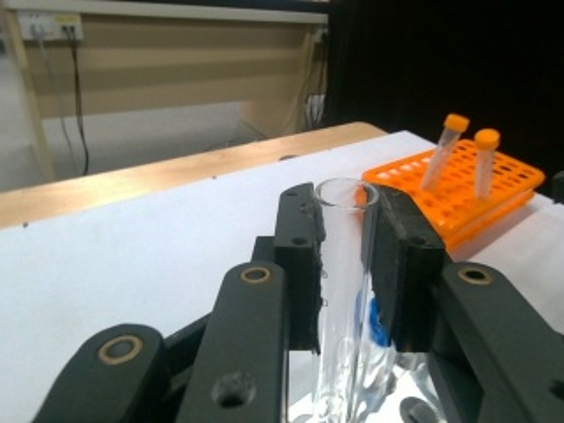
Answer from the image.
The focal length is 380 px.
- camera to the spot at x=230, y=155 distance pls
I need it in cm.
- Somewhere near 57.9 cm.
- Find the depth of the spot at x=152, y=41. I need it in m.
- Estimated at 1.450 m.
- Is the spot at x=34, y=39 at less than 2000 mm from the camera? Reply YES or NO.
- YES
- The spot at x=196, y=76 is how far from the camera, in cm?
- It's roughly 161.6 cm from the lens.
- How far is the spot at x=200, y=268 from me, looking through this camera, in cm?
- I'd say 34.6 cm.
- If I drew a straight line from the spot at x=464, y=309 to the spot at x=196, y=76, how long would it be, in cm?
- About 170.1 cm apart.
